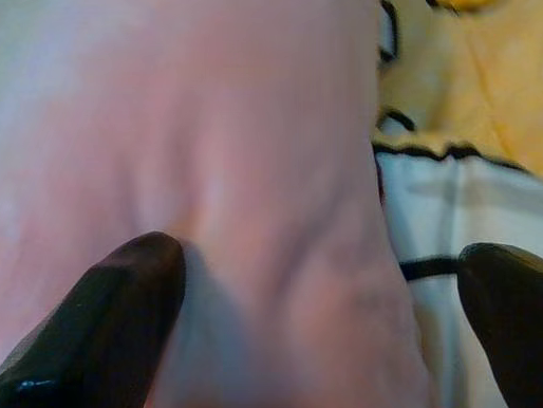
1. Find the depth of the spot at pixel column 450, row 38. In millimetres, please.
272
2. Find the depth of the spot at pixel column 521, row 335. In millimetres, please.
79
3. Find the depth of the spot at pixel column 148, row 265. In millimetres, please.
85
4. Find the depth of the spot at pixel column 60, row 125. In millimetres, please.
124
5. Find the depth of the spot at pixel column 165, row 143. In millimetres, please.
115
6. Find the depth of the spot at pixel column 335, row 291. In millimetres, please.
107
